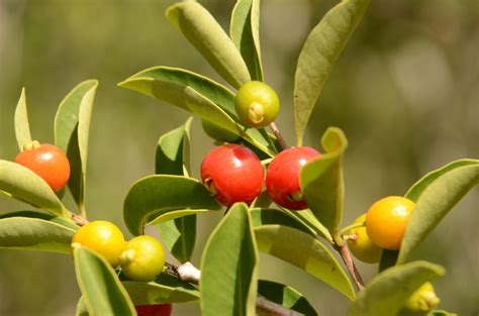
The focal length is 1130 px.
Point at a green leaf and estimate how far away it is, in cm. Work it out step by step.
Location: (197, 101)
Opposite edges: (138, 73), (276, 151)
Apparent span = √((276 - 138)² + (151 - 73)²) = 159 px
Actual span ≈ 3.4 cm
Depth = focal length · actual span / apparent span = 1130 · 3.4 / 159 = 24.2 cm
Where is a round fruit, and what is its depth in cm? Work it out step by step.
Location: (232, 174)
Opposite edges: (206, 155), (260, 192)
Apparent span = √((260 - 206)² + (192 - 155)²) = 65 px
Actual span ≈ 1.3 cm
Depth = focal length · actual span / apparent span = 1130 · 1.3 / 65 = 22.6 cm
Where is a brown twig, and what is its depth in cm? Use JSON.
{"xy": [278, 136], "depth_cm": 24.8}
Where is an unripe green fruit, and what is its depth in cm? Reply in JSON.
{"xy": [142, 258], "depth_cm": 22.4}
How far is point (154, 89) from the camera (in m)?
0.245
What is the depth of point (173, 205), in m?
0.239
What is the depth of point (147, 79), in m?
0.242
